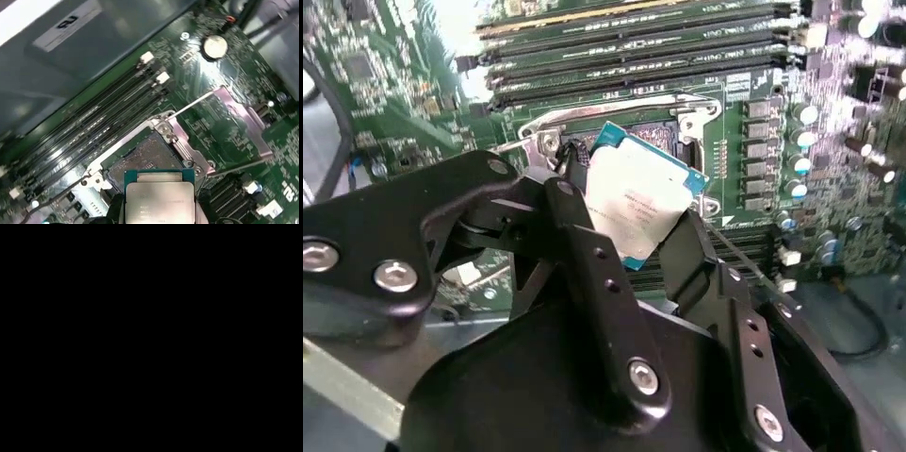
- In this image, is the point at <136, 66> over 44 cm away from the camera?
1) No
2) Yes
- 1) No
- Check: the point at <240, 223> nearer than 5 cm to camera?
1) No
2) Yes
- 1) No
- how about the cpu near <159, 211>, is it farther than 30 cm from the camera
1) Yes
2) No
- 2) No
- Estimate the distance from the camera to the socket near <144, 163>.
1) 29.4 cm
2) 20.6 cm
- 2) 20.6 cm
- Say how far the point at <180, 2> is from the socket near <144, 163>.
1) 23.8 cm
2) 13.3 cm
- 2) 13.3 cm
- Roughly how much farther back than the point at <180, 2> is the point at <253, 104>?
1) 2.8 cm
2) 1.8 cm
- 1) 2.8 cm
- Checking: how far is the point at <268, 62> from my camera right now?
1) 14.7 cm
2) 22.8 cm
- 2) 22.8 cm
